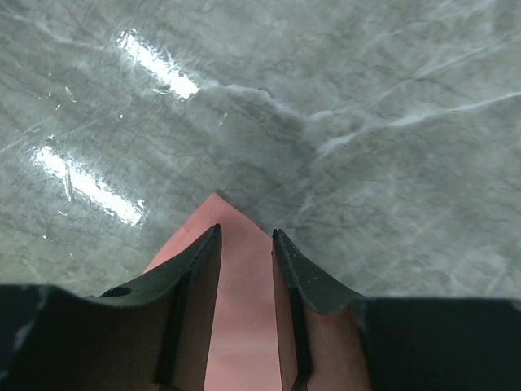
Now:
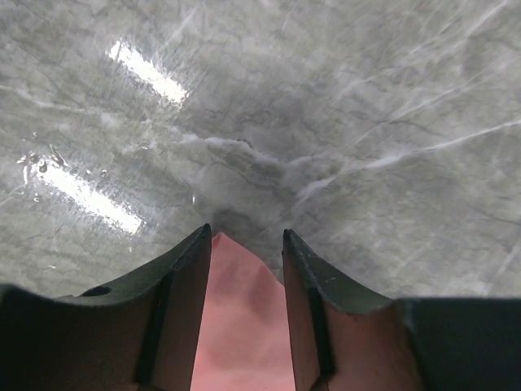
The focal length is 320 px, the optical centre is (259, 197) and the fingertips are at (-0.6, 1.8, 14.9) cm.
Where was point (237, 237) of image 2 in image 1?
[253, 192]
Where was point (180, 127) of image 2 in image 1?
[201, 72]
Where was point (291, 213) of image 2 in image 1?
[310, 169]
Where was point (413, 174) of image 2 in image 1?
[436, 136]
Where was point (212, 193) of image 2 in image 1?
[229, 144]
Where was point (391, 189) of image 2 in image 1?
[413, 150]
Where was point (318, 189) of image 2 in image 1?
[338, 146]
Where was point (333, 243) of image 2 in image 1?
[350, 205]
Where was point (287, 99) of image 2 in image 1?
[312, 49]
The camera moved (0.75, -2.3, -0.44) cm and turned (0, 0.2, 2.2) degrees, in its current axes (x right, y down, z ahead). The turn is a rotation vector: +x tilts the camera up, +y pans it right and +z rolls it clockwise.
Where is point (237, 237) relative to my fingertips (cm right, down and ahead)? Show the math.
Match in image 1: (253, 192)
Lens distortion: small
With the camera's turn undone = (253, 192) rotated by (0, -0.2, -2.2) degrees = (252, 192)
Parallax in y = 192 - 237 = -45 px
Pixels from centre = 192 - 197 = -5 px
Depth = (focal length · move down - pixels from centre · move ahead) / parallax = (320 · (-2.3) - (-5) · (-0.44)) / (-45) = (-736 - 2.2) / (-45) = -738.2 / (-45) = 16.4 cm
Right of the camera = (x - centre x) · depth / focal length = (237 - 259) · 16.4 / 320 = -1.1 cm
Down from the camera = (y - centre y) · depth / focal length = (237 - 197) · 16.4 / 320 = 2.0 cm
Offset = (right, down, depth) - fingertips = (-1.1, 2.0, 16.4) - (-0.6, 1.8, 14.9) = (-0.5, 0.2, 1.5) cm
Would the fingertips close on that exact spot? maybe
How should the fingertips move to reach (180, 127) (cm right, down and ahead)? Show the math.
Match in image 1: (201, 72)
Lens distortion: small
With the camera's turn undone = (201, 72) rotated by (0, -0.2, -2.2) degrees = (195, 74)
Parallax in y = 74 - 127 = -53 px
Pixels from centre = 74 - 197 = -123 px
Depth = (focal length · move down - pixels from centre · move ahead) / parallax = (320 · (-2.3) - (-123) · (-0.44)) / (-53) = (-736 - 54.12) / (-53) = -790.12 / (-53) = 14.9 cm
Right of the camera = (x - centre x) · depth / focal length = (180 - 259) · 14.9 / 320 = -3.7 cm
Down from the camera = (y - centre y) · depth / focal length = (127 - 197) · 14.9 / 320 = -3.3 cm
Offset = (right, down, depth) - fingertips = (-3.7, -3.3, 14.9) - (-0.6, 1.8, 14.9) = (-3.1, -5.1, 0.0) cm
Would the fingertips close on that exact spot? no
